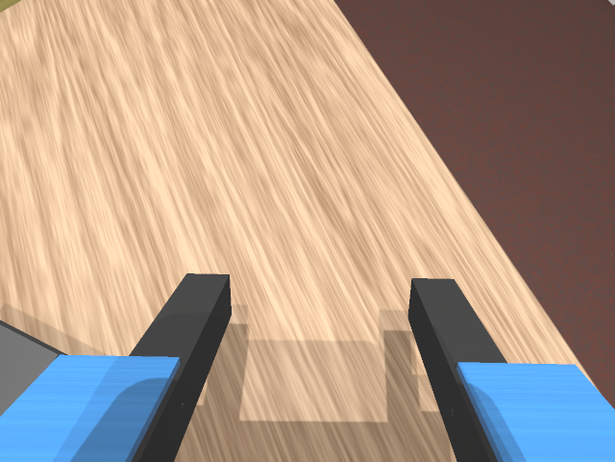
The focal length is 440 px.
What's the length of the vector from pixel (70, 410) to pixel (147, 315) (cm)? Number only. 9
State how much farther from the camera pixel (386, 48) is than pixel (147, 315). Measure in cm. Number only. 132
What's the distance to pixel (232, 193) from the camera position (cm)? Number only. 18
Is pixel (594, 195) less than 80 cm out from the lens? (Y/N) N
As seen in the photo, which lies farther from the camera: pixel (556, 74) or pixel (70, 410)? pixel (556, 74)
